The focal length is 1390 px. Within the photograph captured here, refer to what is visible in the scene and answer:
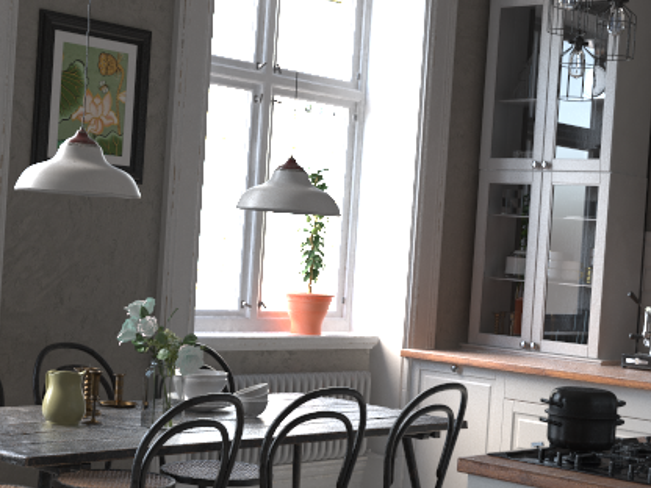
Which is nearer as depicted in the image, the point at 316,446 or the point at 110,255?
the point at 110,255

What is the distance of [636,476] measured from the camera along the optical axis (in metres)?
3.17

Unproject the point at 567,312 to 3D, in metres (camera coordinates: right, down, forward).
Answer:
(1.19, 0.33, 6.72)

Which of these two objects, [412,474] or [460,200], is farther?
[460,200]

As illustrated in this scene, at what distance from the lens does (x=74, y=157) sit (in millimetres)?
4270

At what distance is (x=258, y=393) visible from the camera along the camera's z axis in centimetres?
483

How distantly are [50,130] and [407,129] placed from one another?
2.13 meters

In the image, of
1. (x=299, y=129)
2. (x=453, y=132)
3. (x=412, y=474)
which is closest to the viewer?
(x=412, y=474)

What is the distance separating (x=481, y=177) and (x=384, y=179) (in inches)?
20.5

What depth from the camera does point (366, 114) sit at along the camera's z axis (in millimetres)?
7111

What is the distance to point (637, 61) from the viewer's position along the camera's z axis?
670 centimetres

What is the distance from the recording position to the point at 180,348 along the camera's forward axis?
14.2ft

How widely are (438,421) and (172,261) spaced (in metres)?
1.39

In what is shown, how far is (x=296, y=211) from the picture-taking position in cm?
480

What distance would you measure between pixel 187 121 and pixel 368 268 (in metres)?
1.61

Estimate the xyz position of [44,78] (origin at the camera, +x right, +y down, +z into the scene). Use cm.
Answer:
(-105, -62, 532)

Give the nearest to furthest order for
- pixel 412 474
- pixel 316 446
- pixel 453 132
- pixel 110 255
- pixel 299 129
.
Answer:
pixel 412 474, pixel 110 255, pixel 316 446, pixel 453 132, pixel 299 129

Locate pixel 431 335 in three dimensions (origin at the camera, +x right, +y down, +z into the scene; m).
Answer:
(0.53, 0.46, 6.98)

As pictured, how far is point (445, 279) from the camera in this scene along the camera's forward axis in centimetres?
708

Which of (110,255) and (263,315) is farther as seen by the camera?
(263,315)

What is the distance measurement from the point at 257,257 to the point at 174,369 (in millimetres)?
2276

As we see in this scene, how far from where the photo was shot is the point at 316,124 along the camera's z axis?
39.2ft

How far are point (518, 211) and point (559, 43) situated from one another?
864 mm
